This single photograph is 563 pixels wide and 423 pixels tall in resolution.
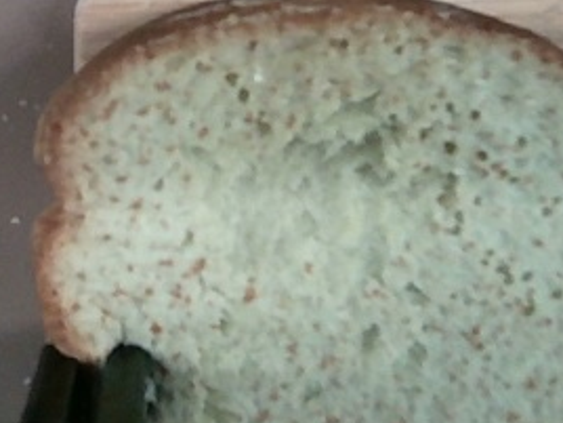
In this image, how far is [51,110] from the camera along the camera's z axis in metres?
0.139

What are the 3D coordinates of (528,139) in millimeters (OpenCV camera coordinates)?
(42, -13, 148)

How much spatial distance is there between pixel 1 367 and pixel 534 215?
115 mm

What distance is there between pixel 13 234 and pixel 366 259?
0.074 metres

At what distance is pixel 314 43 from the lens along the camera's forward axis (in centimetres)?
13.9

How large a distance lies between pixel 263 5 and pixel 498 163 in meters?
0.049

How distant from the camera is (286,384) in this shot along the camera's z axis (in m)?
0.155

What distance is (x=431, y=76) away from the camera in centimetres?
14.2

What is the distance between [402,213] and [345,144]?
0.016 m

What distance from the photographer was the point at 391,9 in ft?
0.456

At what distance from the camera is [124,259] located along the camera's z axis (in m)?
0.144

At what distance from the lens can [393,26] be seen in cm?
13.9

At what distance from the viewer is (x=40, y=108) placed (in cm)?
16.0

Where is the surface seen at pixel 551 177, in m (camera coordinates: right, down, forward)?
(0.046, -0.006, 0.151)

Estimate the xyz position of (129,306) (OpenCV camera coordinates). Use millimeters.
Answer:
(-27, 17, 146)

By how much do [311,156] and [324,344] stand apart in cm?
3.5

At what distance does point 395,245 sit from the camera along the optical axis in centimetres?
15.1
